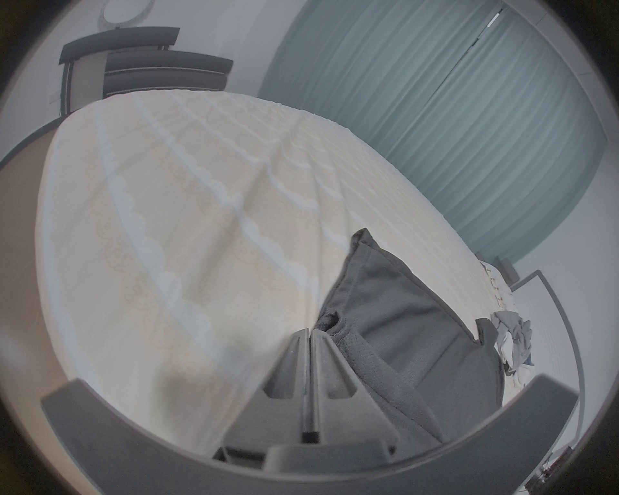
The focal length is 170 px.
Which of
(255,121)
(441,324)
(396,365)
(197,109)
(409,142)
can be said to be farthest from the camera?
(409,142)

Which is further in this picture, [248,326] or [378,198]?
[378,198]

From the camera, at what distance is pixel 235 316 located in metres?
0.09

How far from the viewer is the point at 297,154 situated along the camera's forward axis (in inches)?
10.54

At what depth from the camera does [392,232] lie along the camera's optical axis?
275mm

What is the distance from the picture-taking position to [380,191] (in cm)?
38.7

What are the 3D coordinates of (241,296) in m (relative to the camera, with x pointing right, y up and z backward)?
(-0.044, -0.031, -0.102)

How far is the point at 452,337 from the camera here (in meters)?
0.17

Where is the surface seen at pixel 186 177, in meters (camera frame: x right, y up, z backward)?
(-0.115, 0.066, -0.129)

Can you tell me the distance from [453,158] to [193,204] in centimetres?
168.2

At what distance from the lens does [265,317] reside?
10.2 centimetres

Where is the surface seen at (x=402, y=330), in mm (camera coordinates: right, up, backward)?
(91, -80, -140)

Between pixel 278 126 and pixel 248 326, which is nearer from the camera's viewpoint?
pixel 248 326

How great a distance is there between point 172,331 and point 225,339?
30 mm

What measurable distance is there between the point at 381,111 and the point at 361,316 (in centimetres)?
164.2

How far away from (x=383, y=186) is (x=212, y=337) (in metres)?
0.51

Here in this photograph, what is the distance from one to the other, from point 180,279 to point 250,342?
0.06m

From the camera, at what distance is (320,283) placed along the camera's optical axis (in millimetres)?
137

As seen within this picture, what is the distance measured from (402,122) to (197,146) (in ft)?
5.12

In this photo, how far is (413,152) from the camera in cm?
114.4

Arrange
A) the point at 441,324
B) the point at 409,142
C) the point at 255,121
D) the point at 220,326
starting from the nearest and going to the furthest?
1. the point at 220,326
2. the point at 441,324
3. the point at 255,121
4. the point at 409,142

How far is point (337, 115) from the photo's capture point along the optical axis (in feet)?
4.25

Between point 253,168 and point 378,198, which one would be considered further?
point 378,198
